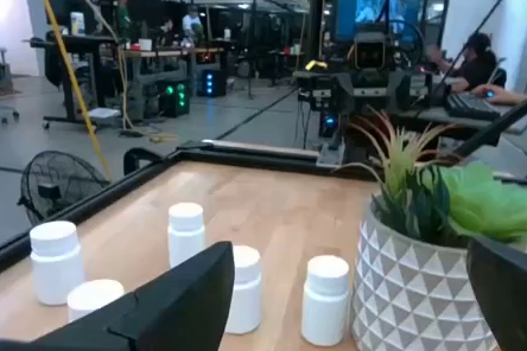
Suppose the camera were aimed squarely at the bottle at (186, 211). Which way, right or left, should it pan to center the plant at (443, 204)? right
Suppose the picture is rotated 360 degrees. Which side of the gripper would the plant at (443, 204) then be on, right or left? right
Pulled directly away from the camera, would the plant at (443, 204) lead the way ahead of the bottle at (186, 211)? no
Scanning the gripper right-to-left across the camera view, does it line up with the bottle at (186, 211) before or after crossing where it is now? after
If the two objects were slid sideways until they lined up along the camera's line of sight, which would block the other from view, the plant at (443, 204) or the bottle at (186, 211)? the plant
